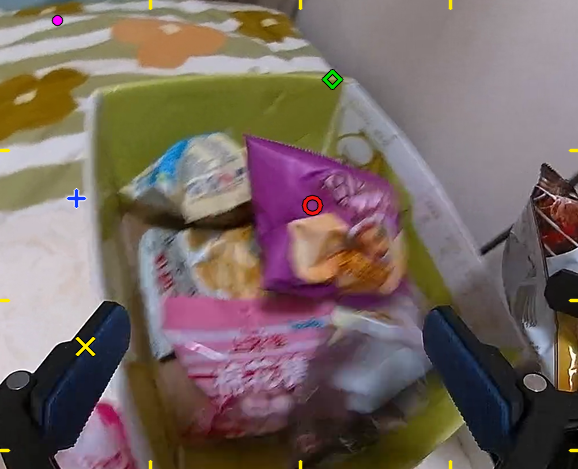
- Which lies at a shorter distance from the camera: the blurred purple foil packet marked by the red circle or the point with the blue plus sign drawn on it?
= blurred purple foil packet marked by the red circle
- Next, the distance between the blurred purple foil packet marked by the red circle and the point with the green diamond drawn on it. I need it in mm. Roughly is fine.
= 183
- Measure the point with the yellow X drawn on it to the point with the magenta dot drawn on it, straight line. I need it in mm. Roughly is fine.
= 1040
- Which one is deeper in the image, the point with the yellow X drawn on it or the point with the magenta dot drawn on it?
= point with the magenta dot drawn on it
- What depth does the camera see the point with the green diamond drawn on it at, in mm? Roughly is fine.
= 331
